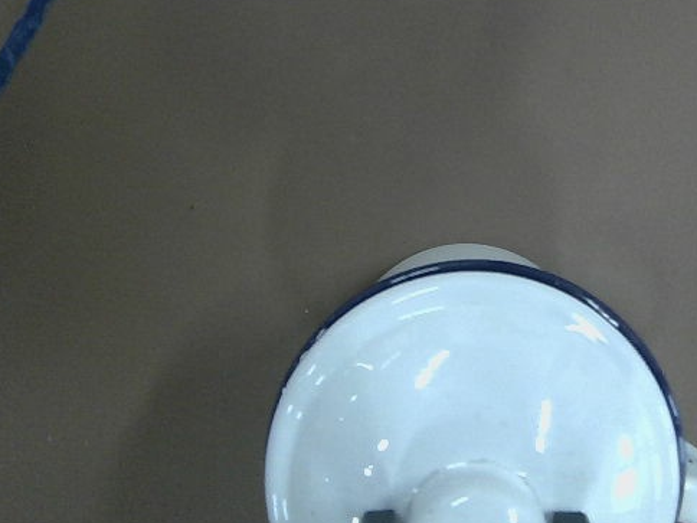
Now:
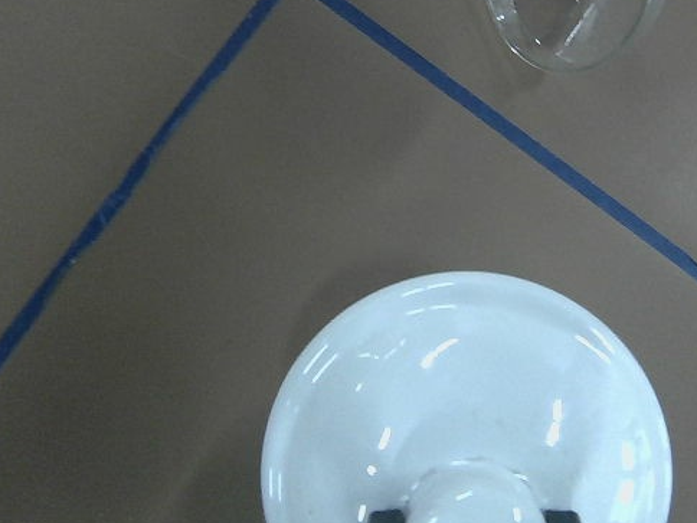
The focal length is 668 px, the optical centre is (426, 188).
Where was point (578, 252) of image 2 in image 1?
[684, 47]
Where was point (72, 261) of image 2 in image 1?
out of view
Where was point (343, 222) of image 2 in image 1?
[332, 33]
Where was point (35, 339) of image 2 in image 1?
out of view
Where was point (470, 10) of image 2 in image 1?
out of view
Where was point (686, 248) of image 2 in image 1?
out of view
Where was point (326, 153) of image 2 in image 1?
out of view
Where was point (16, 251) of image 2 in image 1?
out of view
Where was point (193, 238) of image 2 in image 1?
[130, 73]
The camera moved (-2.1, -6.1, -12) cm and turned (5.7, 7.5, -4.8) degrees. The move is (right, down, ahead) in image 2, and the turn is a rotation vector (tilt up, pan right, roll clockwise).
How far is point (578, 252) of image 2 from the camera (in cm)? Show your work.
Same point in image 1: (684, 47)
Lens distortion: small
Without the rotation = (684, 47) rotated by (-5.7, -7.5, 4.8) degrees = (592, 137)
Parallax in y = 137 - 252 = -115 px
Pixels from centre = 137 - 188 = -51 px
Depth = (focal length · move down - pixels from centre · move ahead) / parallax = (668 · (-6.1) - (-51) · (-12)) / (-115) = (-4074.8 - 612) / (-115) = -4686.8 / (-115) = 40.8 cm
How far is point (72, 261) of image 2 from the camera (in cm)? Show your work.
Same point in image 1: out of view, so can't triangulate
Depth by eye ≈ 37.3 cm
